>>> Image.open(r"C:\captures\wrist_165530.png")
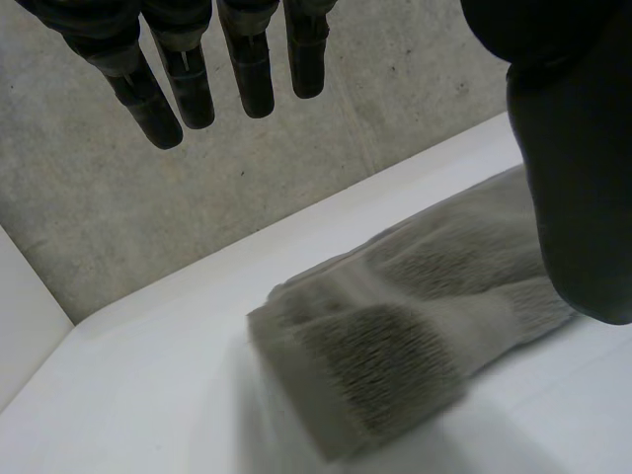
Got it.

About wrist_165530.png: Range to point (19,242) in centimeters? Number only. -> 59.1
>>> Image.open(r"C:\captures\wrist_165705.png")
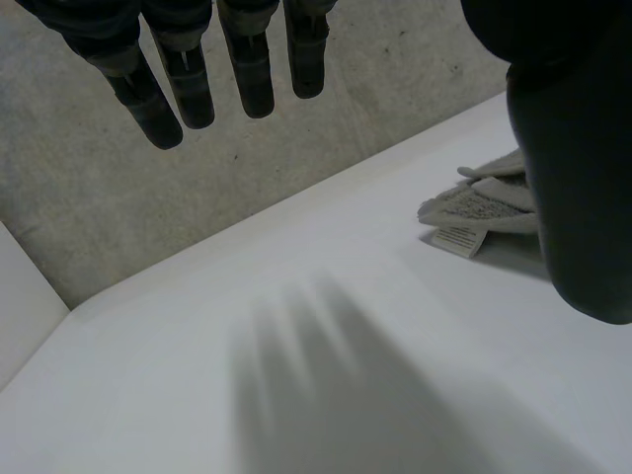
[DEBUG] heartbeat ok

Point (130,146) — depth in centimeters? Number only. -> 59.9
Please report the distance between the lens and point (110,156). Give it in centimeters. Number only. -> 59.6
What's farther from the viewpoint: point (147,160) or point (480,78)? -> point (480,78)
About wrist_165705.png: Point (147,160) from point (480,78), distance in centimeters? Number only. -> 59.9
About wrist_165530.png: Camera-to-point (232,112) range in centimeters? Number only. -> 61.8
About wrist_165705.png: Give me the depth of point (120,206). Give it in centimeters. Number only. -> 61.7
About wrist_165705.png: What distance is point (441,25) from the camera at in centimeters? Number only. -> 66.4
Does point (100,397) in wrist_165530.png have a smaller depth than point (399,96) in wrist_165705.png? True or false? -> true
